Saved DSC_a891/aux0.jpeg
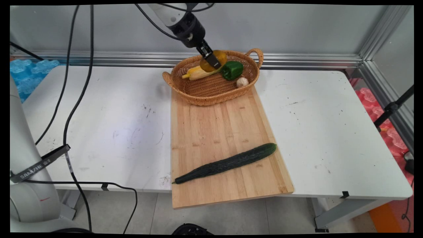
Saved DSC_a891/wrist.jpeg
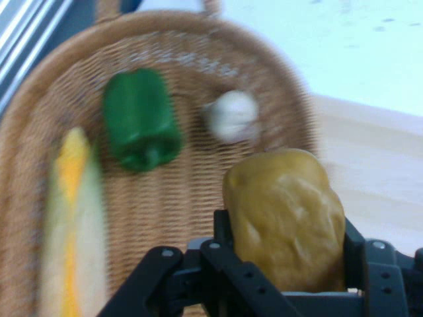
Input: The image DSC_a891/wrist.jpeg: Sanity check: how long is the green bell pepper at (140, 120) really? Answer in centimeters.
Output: Probably 9.1 cm.
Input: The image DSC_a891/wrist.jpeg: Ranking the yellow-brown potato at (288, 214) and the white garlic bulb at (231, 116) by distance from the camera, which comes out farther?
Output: The farther one is the white garlic bulb.
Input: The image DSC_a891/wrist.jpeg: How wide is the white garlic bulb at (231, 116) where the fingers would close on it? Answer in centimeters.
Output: It's about 5.1 cm across.
